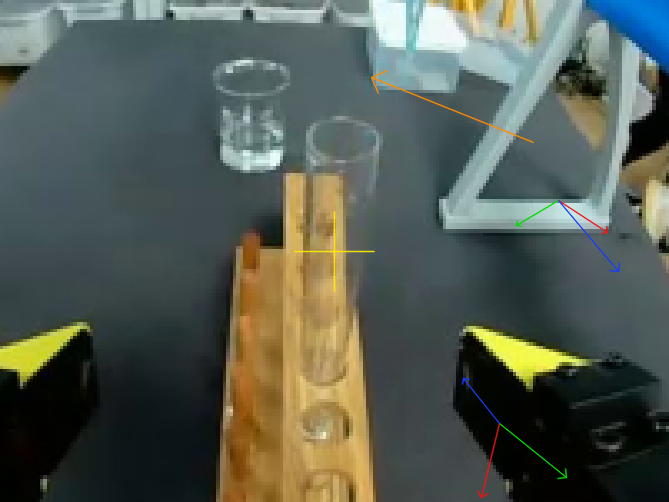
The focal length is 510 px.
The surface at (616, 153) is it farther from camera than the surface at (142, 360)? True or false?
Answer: True
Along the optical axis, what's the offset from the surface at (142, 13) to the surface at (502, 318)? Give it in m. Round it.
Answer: -1.39 metres
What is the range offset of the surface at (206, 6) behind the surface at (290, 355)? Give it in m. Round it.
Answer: 1.57 metres
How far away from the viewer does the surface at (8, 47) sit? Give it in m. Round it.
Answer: 1.74 metres
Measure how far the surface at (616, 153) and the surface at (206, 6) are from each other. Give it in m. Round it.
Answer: 1.82 metres
